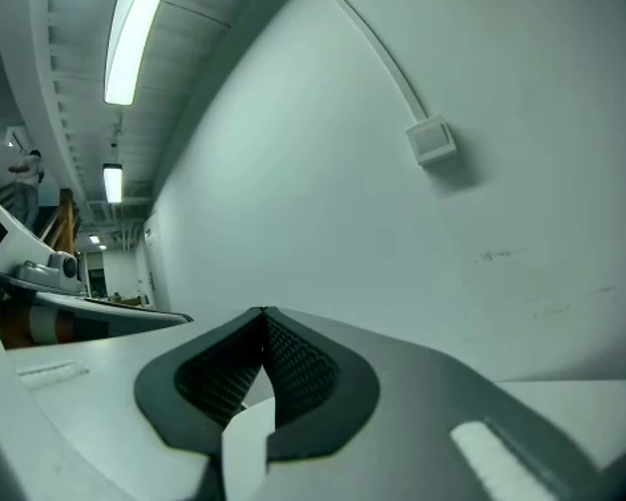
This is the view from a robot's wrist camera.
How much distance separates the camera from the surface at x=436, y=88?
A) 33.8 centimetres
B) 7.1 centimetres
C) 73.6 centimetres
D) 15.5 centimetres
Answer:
A)
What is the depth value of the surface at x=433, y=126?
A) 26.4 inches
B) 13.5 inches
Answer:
B)
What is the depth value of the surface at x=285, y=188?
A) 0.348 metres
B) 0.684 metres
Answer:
B)
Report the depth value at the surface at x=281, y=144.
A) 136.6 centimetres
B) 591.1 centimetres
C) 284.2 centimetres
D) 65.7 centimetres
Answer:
D)
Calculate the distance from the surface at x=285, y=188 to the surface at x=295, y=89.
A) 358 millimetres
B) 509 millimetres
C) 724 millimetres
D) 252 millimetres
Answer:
A)
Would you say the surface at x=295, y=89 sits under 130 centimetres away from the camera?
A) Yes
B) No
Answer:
A)
